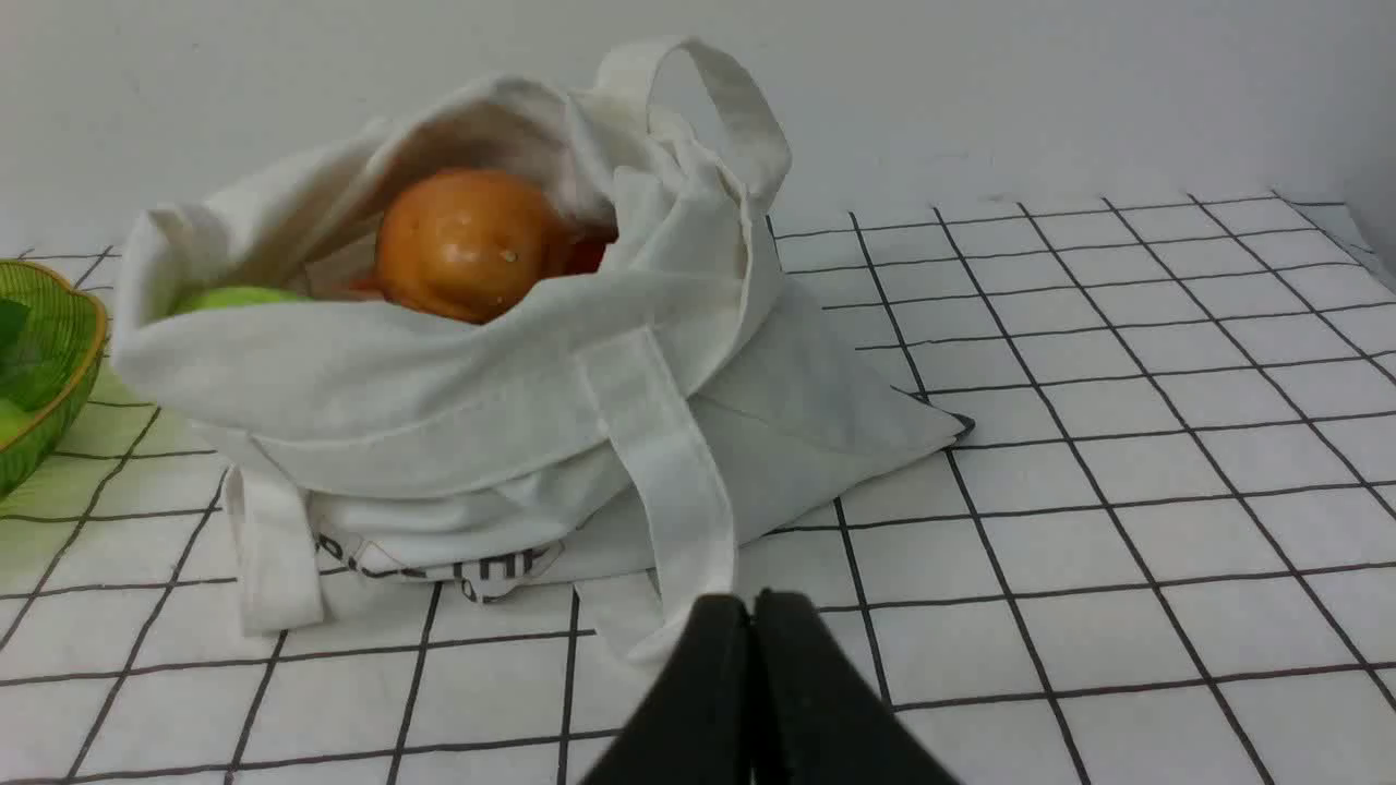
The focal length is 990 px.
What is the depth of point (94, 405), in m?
0.421
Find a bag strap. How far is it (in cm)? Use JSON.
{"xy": [637, 399], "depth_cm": 28.0}
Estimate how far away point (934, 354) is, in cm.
44.8
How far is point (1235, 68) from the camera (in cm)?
54.0
